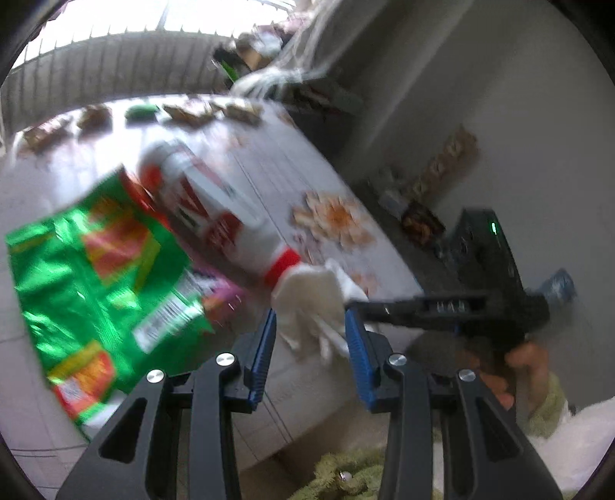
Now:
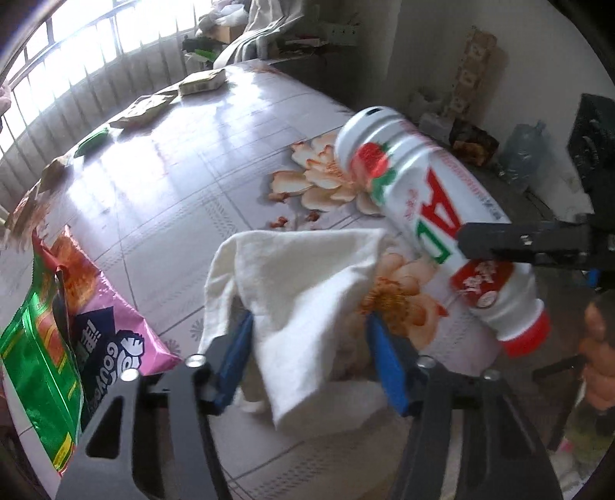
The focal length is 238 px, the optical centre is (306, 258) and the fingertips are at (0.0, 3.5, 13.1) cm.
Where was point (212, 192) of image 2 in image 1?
[254, 202]
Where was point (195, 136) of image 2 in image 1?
[238, 154]
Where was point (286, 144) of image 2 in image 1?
[302, 189]
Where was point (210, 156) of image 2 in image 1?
[250, 175]
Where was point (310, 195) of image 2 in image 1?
[316, 229]
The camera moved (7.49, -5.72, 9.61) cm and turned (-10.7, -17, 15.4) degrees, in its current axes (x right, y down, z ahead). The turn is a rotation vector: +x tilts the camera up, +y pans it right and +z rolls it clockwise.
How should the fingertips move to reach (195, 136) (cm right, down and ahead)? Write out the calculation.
Match in image 1: (238, 154)
Lens distortion: too large to triangulate
Depth ≈ 22.5 cm
Right of the camera ≈ -12.9 cm
Down from the camera ≈ -14.1 cm
From the fingertips = (right, down, depth) − fingertips = (-12.9, -14.1, 22.5) − (0.0, 3.5, 13.1) = (-12.9, -17.6, 9.4) cm
Would closing now pinch that exact spot? no
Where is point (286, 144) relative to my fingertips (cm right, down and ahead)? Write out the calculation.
Match in image 1: (302, 189)
Lens distortion: small
Without the rotation = (302, 189) rotated by (10.7, 17, -15.4) degrees = (349, 129)
Disparity in x = 349 − 286 = 63 px
Pixels from centre = 349 − 306 = 43 px
Depth = (focal length × move right − pixels from centre × move ahead) ÷ disparity = (238 × 7.49 − 43 × 9.61) ÷ 63 = (1782.62 − 413.23) ÷ 63 = 1369.39 ÷ 63 = 21.7 cm
Right of the camera ≈ -2.0 cm
Down from the camera ≈ -11.4 cm
From the fingertips = (right, down, depth) − fingertips = (-2.0, -11.4, 21.7) − (0.0, 3.5, 13.1) = (-2.0, -14.9, 8.6) cm
Would closing now pinch that exact spot? no
